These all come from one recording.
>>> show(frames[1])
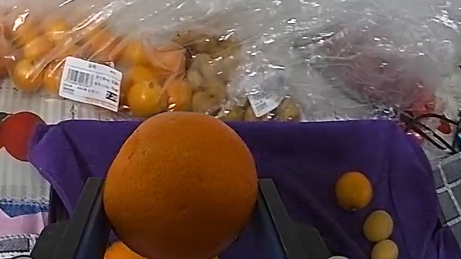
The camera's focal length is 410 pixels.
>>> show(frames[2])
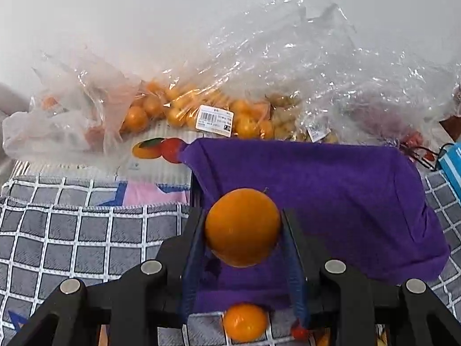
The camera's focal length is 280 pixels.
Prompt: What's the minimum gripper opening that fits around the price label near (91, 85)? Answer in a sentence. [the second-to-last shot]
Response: The physical width of the price label near (91, 85) comes out to 3.7 cm.

